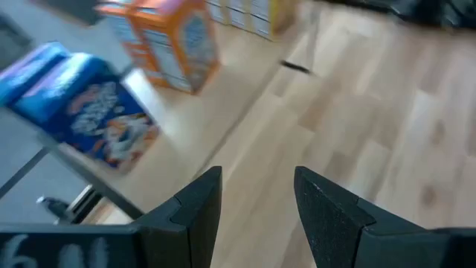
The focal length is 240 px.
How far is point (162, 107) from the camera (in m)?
0.334
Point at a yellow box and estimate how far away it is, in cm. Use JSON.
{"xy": [273, 12], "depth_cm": 33.0}
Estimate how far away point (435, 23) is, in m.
0.531
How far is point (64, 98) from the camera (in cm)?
19.6
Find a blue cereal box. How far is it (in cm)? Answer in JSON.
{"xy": [79, 104], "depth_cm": 20.7}
